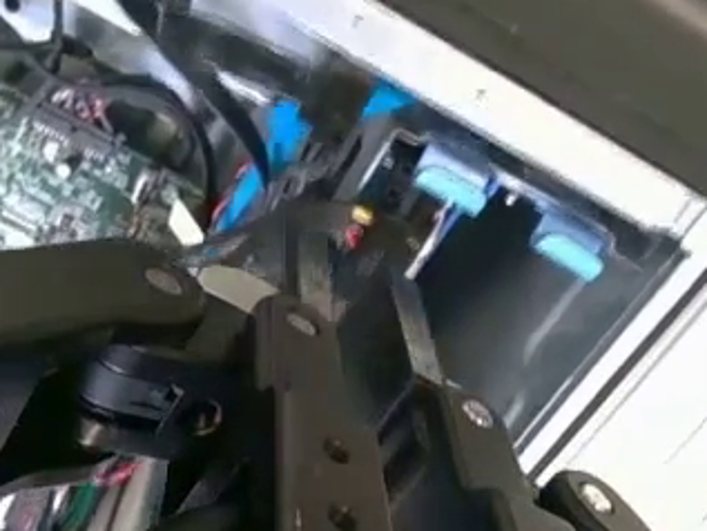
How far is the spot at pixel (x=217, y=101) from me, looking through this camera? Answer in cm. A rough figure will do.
24cm
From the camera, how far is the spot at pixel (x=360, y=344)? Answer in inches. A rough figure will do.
6in
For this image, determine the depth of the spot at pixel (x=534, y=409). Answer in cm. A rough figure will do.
23cm
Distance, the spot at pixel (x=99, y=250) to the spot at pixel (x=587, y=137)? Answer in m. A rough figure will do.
0.11m
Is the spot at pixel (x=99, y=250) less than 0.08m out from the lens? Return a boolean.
False
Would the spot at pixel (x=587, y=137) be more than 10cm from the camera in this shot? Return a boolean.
True
